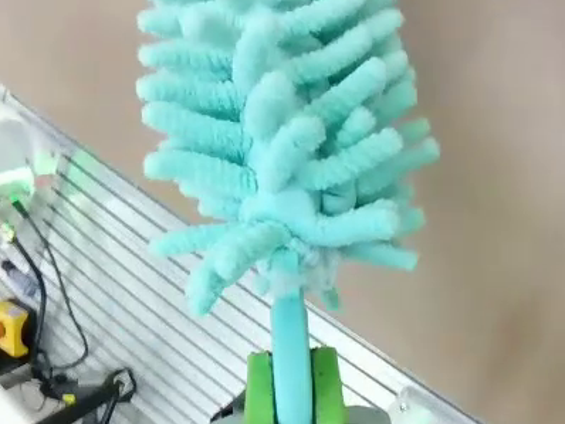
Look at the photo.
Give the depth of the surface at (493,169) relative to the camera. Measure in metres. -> 0.374 m.
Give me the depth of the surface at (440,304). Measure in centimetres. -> 41.4 cm.
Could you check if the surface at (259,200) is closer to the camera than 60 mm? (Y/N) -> N.
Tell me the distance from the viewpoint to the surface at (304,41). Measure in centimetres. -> 11.5 cm.
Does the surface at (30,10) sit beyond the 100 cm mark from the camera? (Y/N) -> N.
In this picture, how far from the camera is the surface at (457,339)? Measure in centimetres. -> 40.9 cm.
